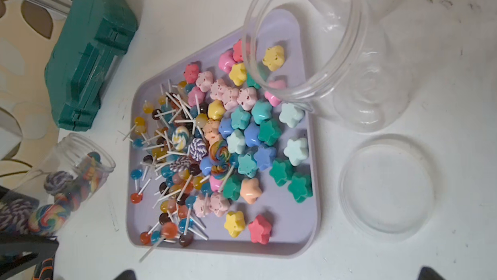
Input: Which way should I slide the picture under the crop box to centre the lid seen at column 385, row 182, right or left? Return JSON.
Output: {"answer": "left"}
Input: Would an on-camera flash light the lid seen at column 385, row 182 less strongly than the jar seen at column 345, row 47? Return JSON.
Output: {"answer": "yes"}
